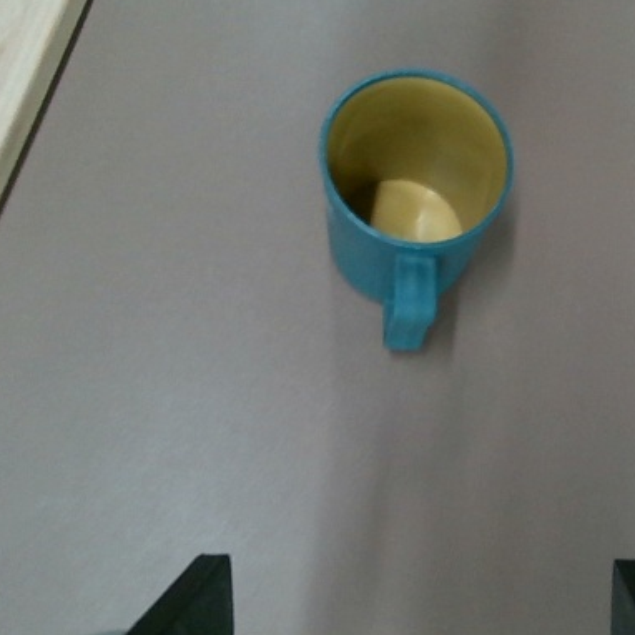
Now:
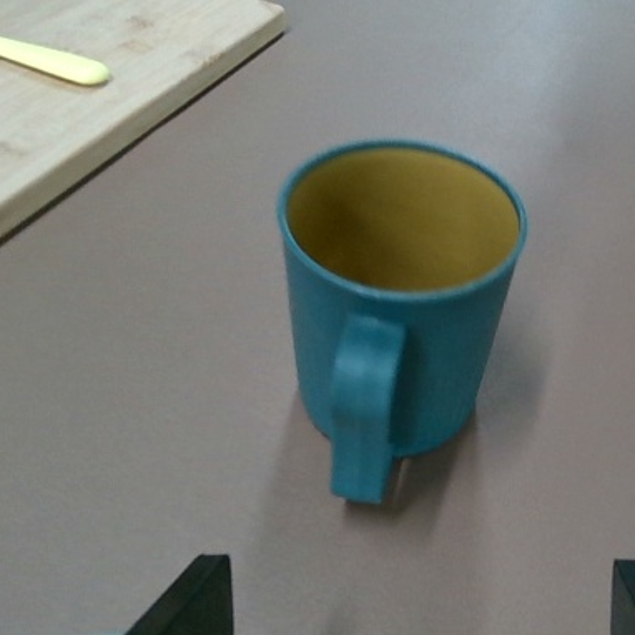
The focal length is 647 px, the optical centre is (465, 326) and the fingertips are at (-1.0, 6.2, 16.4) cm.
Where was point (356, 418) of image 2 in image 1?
[410, 324]
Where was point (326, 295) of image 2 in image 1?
[375, 243]
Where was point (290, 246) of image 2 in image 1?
[336, 204]
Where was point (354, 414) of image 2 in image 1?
[409, 323]
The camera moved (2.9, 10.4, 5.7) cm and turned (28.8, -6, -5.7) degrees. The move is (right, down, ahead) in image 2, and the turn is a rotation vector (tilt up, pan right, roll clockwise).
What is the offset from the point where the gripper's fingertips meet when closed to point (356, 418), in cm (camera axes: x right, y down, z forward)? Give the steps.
In image 1: (410, 324)
Lens distortion: small
With the camera's turn undone = (410, 324) rotated by (-28.8, 6, 5.7) degrees = (459, 675)
Parallax in y = 675 - 418 = 257 px
Pixels from centre = 675 - 326 = 349 px
Depth = (focal length * move down - pixels from centre * move ahead) / parallax = (647 * 10.4 - 349 * 5.7) / 257 = (6728.8 - 1989.3) / 257 = 4739.5 / 257 = 18.4 cm
Right of the camera = (x - centre x) * depth / focal length = (356 - 465) * 18.4 / 647 = -3.1 cm
Down from the camera = (y - centre y) * depth / focal length = (418 - 326) * 18.4 / 647 = 2.6 cm
Offset = (right, down, depth) - fingertips = (-3.1, 2.6, 18.4) - (-1.0, 6.2, 16.4) = (-2.1, -3.6, 2.0) cm
Is that point where the fingertips would close? no
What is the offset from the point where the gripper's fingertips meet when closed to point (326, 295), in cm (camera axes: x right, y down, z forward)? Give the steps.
In image 1: (375, 243)
Lens distortion: small
With the camera's turn undone = (375, 243) rotated by (-28.8, 6, 5.7) degrees = (433, 574)
Parallax in y = 574 - 295 = 279 px
Pixels from centre = 574 - 326 = 248 px
Depth = (focal length * move down - pixels from centre * move ahead) / parallax = (647 * 10.4 - 248 * 5.7) / 279 = (6728.8 - 1413.6) / 279 = 5315.2 / 279 = 19.1 cm
Right of the camera = (x - centre x) * depth / focal length = (326 - 465) * 19.1 / 647 = -4.1 cm
Down from the camera = (y - centre y) * depth / focal length = (295 - 326) * 19.1 / 647 = -0.9 cm
Offset = (right, down, depth) - fingertips = (-4.1, -0.9, 19.1) - (-1.0, 6.2, 16.4) = (-3.1, -7.1, 2.7) cm
Is that point where the fingertips would close? no
